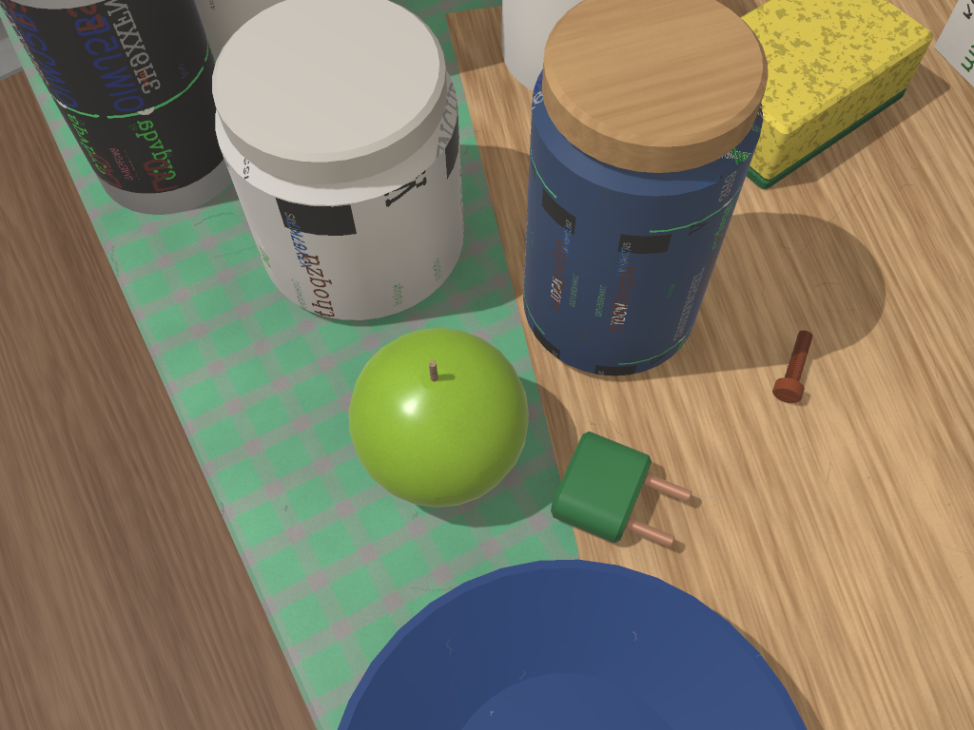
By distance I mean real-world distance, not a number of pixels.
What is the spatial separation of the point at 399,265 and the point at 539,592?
134 millimetres

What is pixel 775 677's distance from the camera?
0.304 metres

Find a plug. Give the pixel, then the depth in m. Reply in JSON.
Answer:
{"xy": [609, 489], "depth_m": 0.343}

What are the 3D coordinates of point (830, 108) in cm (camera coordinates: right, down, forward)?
(14.7, -10.9, 40.6)

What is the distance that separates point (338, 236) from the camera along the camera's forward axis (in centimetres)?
34.1

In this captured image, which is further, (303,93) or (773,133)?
(773,133)

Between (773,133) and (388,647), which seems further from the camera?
(773,133)

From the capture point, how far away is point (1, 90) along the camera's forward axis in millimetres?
1290

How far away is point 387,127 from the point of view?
31.6 centimetres

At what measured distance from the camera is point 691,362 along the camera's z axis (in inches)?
15.24

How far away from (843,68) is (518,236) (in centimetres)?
15.7

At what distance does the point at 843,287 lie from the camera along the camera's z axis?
40.4 cm

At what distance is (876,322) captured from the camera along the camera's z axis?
1.297ft

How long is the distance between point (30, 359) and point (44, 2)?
0.857m

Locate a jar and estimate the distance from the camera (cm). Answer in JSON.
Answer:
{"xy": [635, 174], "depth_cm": 27.8}

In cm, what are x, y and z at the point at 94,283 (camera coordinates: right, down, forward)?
(-46.9, -9.7, 113.8)

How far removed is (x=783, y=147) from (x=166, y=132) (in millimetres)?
257

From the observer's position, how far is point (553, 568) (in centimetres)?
32.2

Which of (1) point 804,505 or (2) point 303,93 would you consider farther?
(1) point 804,505
